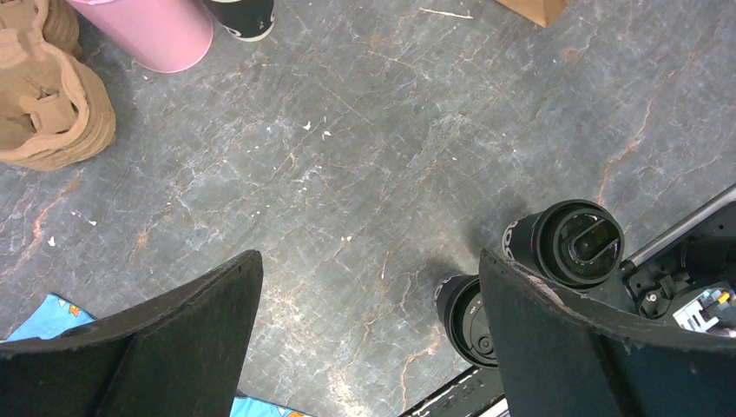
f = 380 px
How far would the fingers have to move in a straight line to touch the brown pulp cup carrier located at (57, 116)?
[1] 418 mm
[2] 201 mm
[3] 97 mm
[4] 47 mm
1
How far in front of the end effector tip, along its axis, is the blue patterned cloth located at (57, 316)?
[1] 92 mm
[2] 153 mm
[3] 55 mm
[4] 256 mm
1
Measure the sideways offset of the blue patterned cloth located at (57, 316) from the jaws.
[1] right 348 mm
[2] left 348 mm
2
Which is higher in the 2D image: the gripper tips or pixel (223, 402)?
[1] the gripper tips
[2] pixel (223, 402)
1
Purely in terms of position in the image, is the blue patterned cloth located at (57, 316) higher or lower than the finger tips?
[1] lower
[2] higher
1
